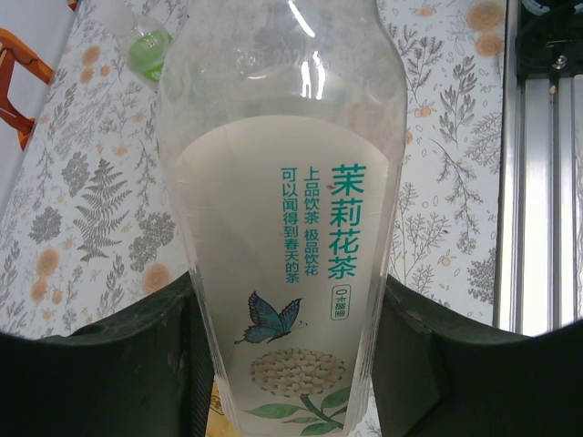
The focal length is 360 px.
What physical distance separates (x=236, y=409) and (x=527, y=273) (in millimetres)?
319

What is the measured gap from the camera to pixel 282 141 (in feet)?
0.25

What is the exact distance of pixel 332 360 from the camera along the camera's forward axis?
10.9cm

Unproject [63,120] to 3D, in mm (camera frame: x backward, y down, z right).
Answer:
(-591, -165, -376)

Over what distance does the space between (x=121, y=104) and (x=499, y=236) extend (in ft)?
1.81

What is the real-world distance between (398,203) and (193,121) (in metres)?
0.34

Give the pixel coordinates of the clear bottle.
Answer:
[287,228]

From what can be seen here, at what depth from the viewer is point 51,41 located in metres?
0.66

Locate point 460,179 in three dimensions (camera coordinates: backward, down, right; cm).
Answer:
(-37.2, -4.1, 18.1)

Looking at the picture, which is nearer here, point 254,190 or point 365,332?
point 254,190

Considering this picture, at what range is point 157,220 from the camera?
1.564 ft

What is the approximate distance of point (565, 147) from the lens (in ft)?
1.15

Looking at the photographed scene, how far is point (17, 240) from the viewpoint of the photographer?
548 millimetres

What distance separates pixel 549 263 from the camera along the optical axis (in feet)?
1.08

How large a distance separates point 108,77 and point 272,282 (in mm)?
623

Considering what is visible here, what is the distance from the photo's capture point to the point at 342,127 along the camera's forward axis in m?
0.07

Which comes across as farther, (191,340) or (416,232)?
(416,232)

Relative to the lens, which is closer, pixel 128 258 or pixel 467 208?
pixel 467 208
